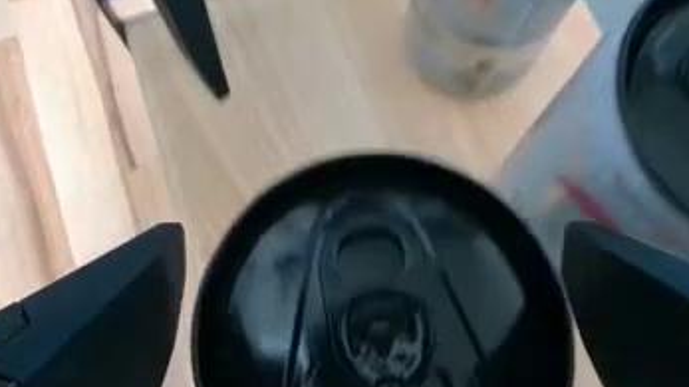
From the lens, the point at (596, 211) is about 12 centimeters away.
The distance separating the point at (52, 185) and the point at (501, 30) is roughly 32 centimeters.
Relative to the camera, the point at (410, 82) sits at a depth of 27 centimeters.
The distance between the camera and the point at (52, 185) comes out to 41 centimeters.
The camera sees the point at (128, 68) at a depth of 43 centimeters.
